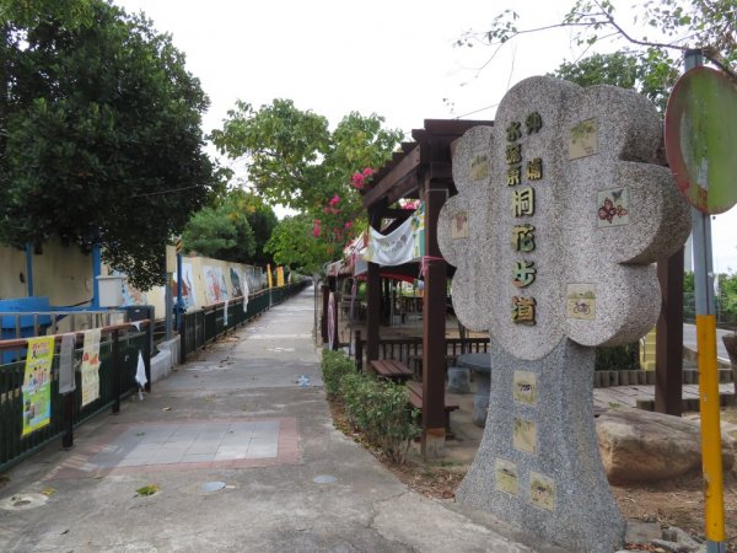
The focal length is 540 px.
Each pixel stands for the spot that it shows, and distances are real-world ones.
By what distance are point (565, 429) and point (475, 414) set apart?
3537 millimetres

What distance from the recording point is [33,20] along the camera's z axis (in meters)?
6.84

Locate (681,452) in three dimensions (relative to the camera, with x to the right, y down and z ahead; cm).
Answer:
(277, 156, 478)

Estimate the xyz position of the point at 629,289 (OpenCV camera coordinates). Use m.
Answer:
(1.60, 0.08, 3.32)

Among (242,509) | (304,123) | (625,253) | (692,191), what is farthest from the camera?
(304,123)

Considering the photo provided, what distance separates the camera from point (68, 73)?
9750 mm

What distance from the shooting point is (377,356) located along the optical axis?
9.11 meters

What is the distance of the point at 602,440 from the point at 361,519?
239cm

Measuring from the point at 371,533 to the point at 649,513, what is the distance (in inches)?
88.8

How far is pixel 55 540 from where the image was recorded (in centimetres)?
380

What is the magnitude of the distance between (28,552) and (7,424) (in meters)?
1.63

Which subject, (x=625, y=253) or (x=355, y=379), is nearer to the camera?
(x=625, y=253)

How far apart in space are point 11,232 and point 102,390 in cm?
426

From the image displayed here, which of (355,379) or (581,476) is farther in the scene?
(355,379)

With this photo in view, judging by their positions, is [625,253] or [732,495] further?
[732,495]

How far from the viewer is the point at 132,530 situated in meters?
3.95

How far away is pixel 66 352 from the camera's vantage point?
5.75 metres

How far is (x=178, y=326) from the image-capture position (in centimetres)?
1327

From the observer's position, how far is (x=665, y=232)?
3.16 meters

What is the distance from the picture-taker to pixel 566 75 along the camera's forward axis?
35.4 ft

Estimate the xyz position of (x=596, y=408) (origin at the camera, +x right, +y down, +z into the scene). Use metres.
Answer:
(2.93, 1.70, 6.96)

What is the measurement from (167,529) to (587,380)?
3.23 meters

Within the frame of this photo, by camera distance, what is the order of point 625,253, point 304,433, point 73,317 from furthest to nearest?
1. point 73,317
2. point 304,433
3. point 625,253
